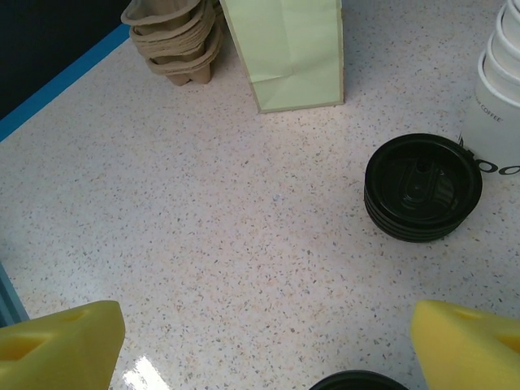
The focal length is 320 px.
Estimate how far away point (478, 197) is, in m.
0.247
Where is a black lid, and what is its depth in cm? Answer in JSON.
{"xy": [423, 182], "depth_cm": 27.8}
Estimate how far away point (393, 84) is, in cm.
39.1
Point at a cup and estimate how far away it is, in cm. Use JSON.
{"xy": [490, 134], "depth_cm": 25.7}
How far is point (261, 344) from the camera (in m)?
0.285
